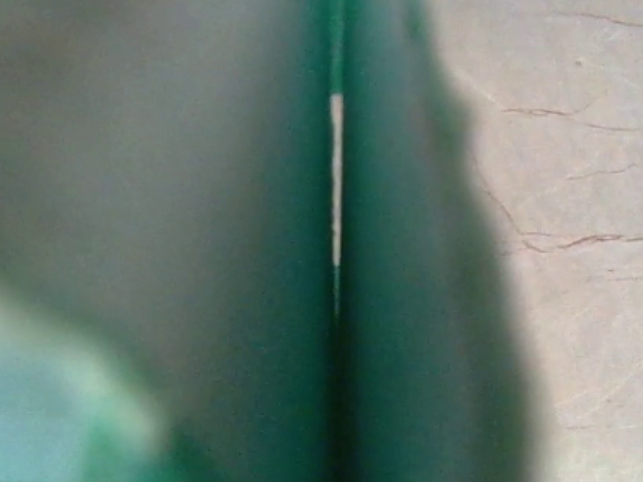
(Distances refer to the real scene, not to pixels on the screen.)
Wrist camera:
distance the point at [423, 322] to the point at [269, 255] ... 3.4 cm
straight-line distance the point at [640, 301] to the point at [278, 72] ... 8.9 cm
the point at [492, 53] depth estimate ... 10.7 cm
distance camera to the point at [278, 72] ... 10.8 cm
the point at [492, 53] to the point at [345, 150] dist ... 3.0 cm
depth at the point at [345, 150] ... 11.2 cm
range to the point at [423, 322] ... 12.5 cm
